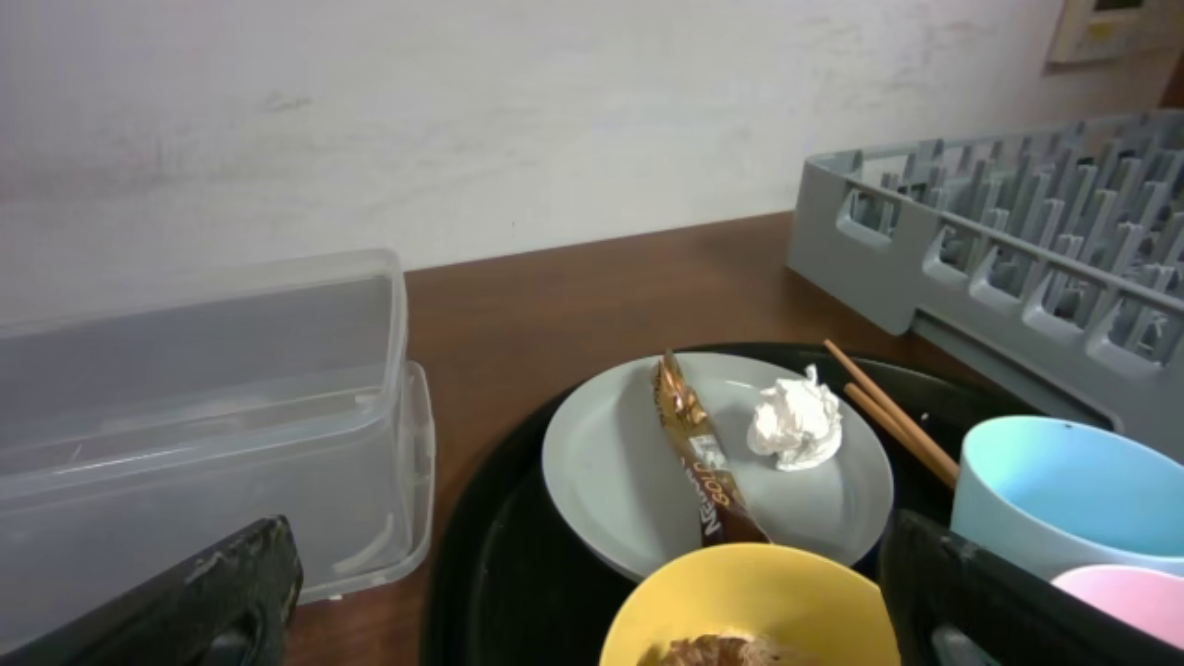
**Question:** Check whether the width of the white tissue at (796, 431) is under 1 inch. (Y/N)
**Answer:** N

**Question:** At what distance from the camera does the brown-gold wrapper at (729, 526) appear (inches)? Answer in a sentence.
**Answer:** It's roughly 11 inches from the lens.

